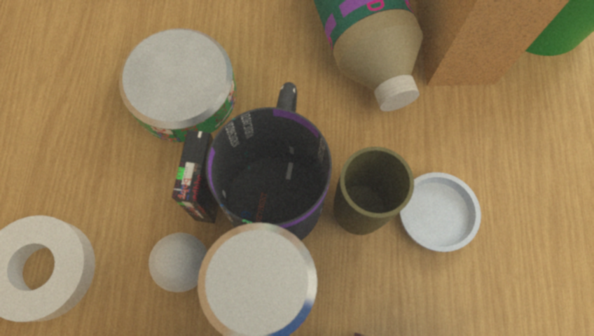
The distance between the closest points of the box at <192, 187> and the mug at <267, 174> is 0.005 m.
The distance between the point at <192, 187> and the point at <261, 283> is 0.097 m.
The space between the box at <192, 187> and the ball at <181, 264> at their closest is 0.013 m.
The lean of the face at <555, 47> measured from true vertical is 1°.
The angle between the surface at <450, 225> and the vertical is 90°.
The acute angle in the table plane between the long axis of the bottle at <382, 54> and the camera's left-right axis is 73°.
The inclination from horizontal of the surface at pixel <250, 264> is 0°.
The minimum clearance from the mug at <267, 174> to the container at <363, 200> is 0.006 m.
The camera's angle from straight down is 18°.
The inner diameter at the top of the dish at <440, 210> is 0.052 m.
